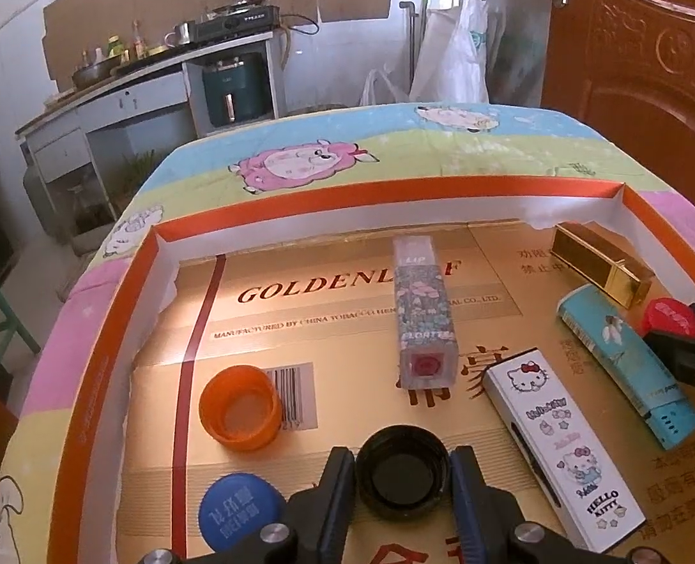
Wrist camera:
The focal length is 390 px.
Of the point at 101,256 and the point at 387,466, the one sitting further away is the point at 101,256.
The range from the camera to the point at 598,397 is 0.13 meters.
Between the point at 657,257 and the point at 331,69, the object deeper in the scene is the point at 331,69.
